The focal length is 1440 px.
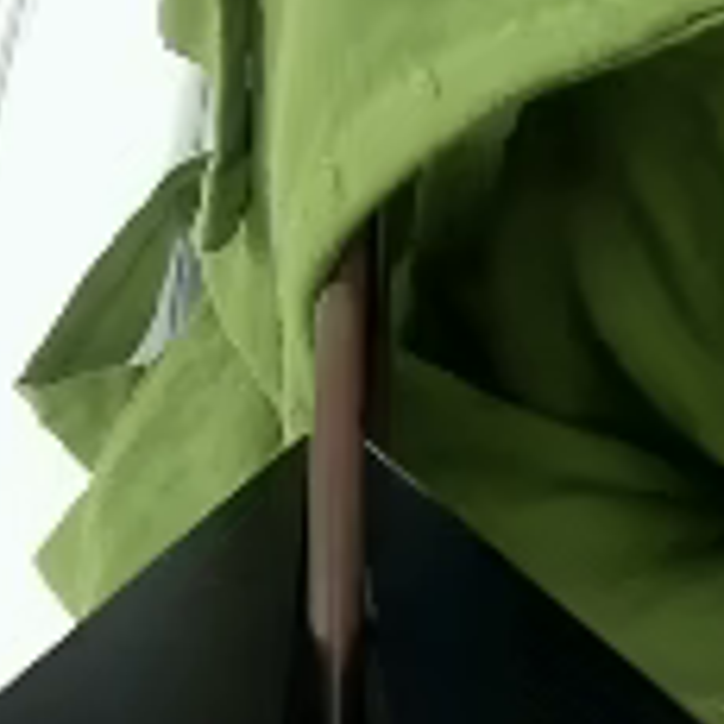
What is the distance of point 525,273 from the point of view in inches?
8.95

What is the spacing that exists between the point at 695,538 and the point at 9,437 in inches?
10.92

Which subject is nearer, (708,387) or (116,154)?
(708,387)

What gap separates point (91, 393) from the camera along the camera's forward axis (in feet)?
1.430

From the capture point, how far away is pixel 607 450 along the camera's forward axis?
0.245 metres

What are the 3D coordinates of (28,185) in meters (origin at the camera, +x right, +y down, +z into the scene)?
(-0.121, -0.064, 0.519)

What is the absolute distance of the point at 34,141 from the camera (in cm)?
52.9

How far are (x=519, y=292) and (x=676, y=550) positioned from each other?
2.02 inches

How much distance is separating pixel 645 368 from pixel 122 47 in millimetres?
363

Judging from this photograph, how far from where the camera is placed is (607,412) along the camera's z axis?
24.2 cm

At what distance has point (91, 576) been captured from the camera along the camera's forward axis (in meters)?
0.384

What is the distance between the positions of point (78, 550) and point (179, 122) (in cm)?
16.9

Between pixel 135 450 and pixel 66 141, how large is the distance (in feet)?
0.561

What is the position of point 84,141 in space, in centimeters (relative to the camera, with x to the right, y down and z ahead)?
(-10.0, -8.0, 51.7)

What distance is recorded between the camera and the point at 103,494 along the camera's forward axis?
1.293 feet

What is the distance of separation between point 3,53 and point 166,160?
113 mm

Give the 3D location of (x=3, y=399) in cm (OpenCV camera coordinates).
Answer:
(-11.8, 1.2, 47.3)

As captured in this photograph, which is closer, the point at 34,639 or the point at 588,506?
the point at 588,506

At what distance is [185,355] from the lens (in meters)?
0.403

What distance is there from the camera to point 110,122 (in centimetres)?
51.6

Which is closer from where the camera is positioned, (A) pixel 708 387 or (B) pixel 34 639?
(A) pixel 708 387
